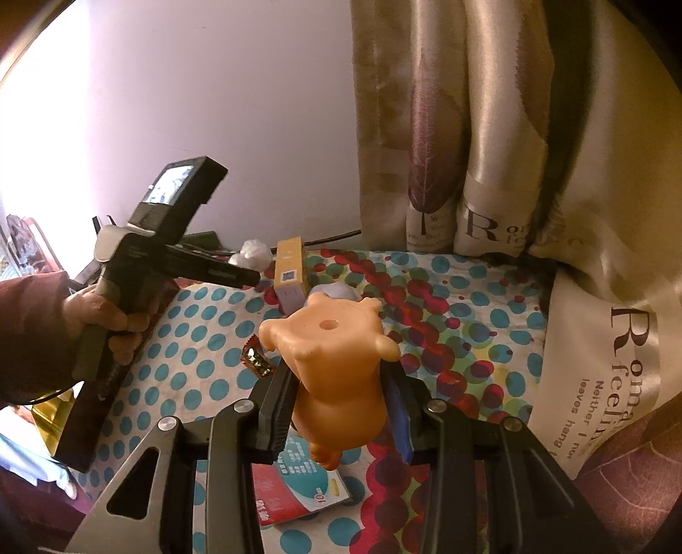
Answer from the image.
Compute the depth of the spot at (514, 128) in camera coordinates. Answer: 13.2 centimetres
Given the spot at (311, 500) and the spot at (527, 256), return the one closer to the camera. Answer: The spot at (311, 500)
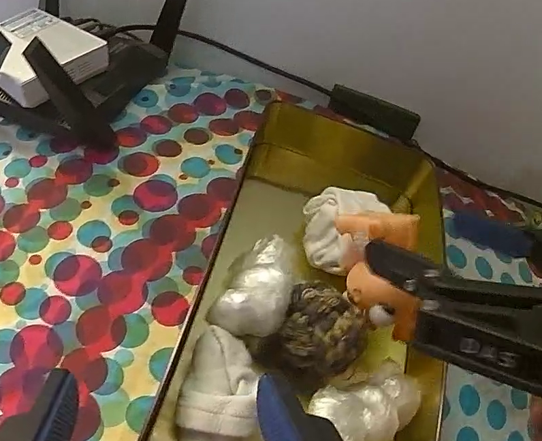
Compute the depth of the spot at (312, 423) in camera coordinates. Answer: 9.3 centimetres
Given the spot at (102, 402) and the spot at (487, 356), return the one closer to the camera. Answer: The spot at (487, 356)
